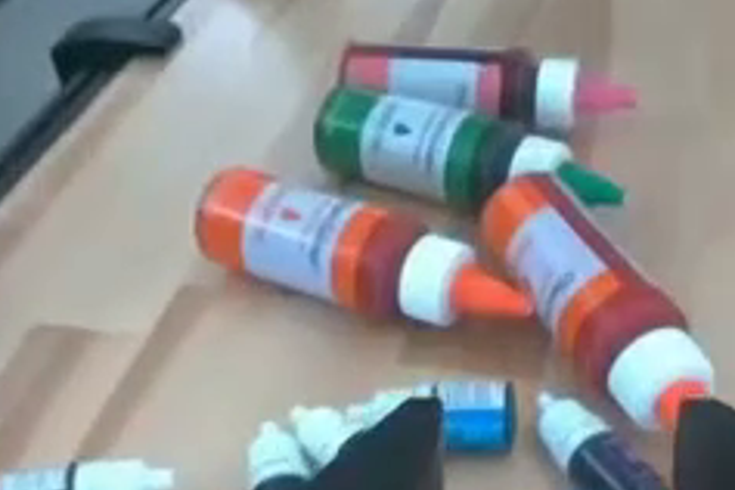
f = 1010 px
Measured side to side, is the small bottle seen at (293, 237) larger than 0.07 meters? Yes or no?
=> No.
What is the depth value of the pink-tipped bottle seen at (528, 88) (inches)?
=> It's roughly 15.3 inches from the lens.
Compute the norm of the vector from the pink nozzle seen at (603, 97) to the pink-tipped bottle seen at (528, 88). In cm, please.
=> Around 4.9 centimeters, point to point.
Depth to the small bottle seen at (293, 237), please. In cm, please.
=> It's roughly 31.9 centimeters from the lens.
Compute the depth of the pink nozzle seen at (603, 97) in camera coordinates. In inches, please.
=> About 16.7 inches.
